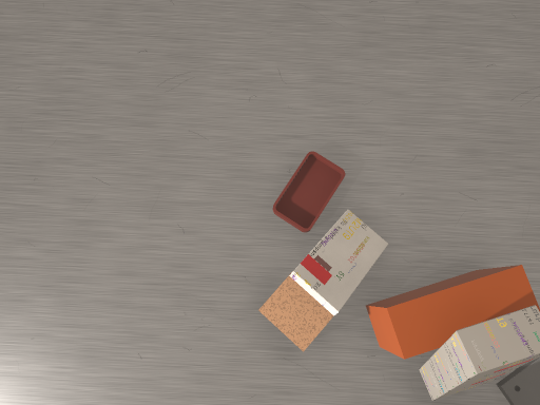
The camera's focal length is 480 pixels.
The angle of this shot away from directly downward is 11 deg.
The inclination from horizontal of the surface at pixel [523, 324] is 19 deg.
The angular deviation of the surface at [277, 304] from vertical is 90 deg.
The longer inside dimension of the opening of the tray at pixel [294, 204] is 0.07 m.
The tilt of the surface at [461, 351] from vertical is 1 deg.
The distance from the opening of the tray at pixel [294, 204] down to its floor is 0.01 m.
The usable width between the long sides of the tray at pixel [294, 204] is 0.04 m.
